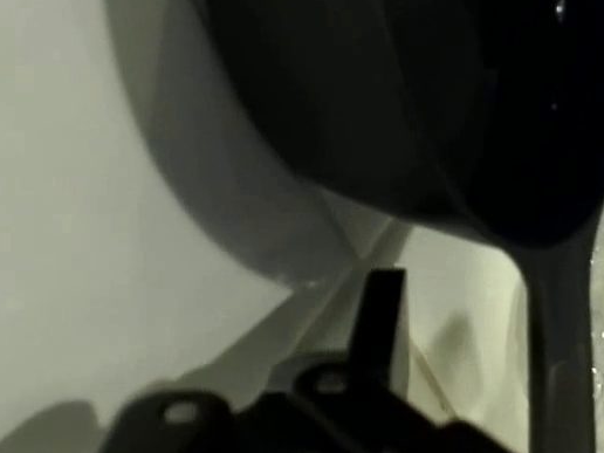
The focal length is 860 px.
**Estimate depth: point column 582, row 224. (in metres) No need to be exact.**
0.15 metres

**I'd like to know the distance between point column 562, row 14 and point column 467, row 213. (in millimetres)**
77 millimetres

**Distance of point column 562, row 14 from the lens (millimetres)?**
179 millimetres

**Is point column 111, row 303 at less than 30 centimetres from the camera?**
Yes

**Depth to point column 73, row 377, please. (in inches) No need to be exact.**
5 inches

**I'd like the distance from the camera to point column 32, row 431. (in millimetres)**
133 millimetres

